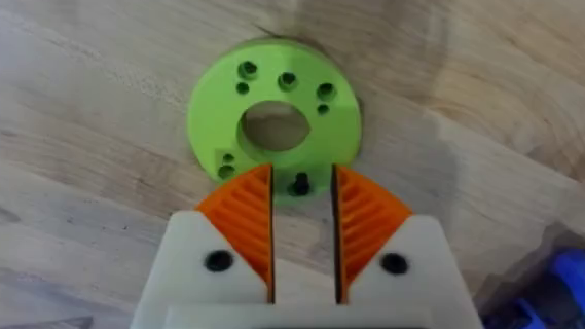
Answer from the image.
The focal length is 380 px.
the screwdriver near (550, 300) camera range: 23.5 centimeters.
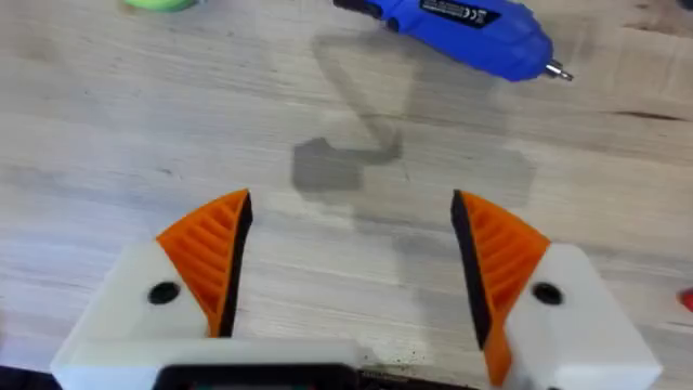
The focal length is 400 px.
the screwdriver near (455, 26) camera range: 25.4 centimeters.
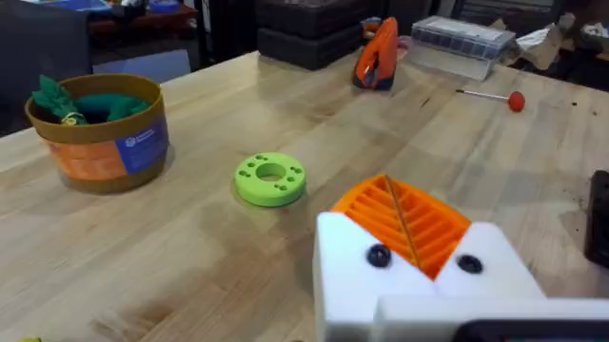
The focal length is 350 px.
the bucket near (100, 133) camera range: 35.4 centimeters.
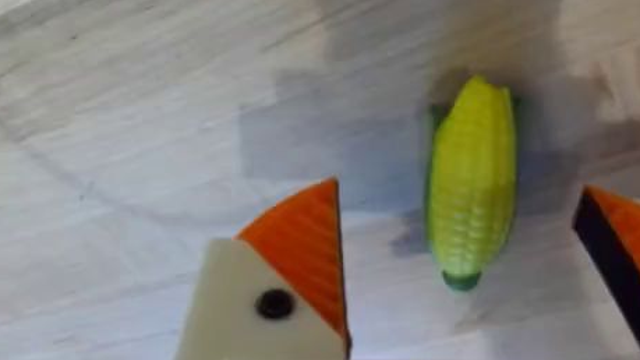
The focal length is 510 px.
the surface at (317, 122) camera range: 20.8 centimeters.
